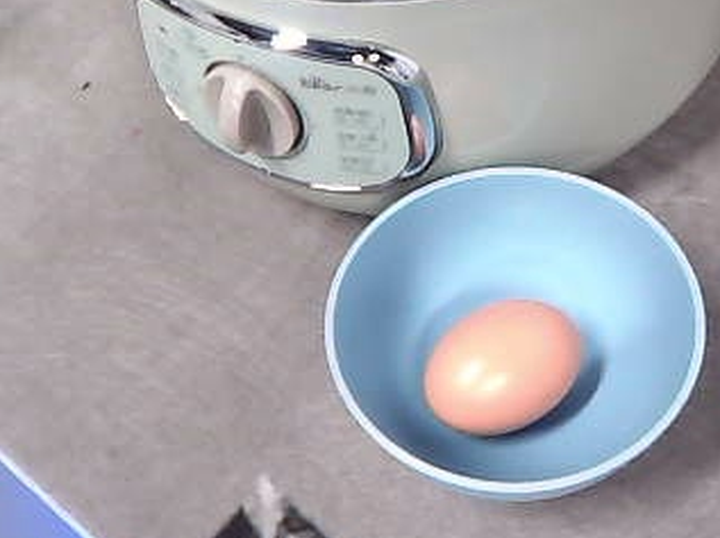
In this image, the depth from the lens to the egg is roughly 34.1 cm.
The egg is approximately 5.7 cm in width.
